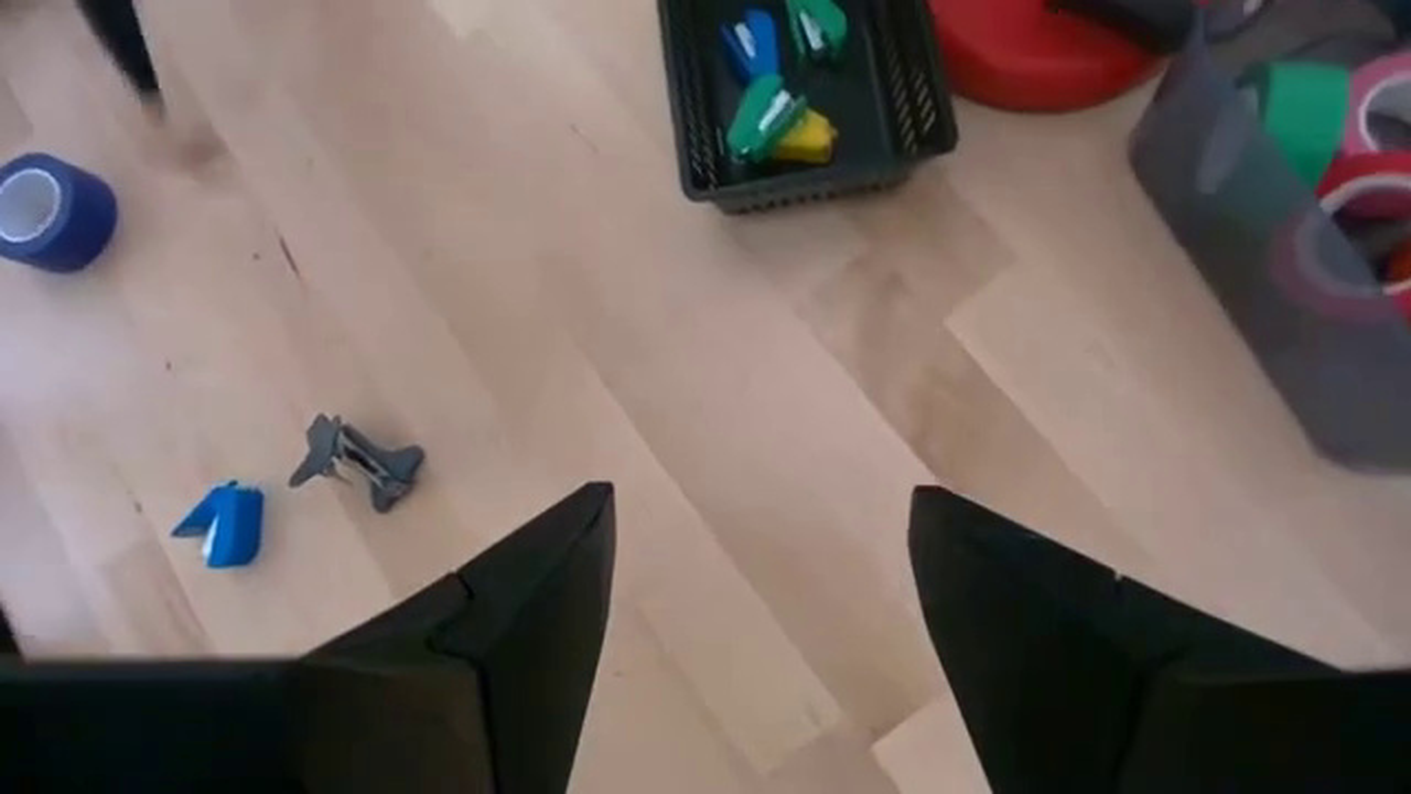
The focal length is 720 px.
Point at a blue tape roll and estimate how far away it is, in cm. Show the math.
Position in the image: (56, 199)
Endpoints: (58, 159), (58, 270)
Apparent size = 270 − 159 = 111 px
Physical size ≈ 6.0 cm
Distance from the camera = focal length × physical size / apparent size = 720 × 6.0 / 111 = 38.9 cm
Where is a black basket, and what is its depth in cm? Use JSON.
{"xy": [878, 91], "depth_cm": 34.9}
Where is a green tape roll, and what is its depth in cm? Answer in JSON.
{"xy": [1301, 89], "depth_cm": 26.0}
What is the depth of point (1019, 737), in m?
0.08
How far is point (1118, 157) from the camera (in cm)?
32.8
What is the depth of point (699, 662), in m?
0.32
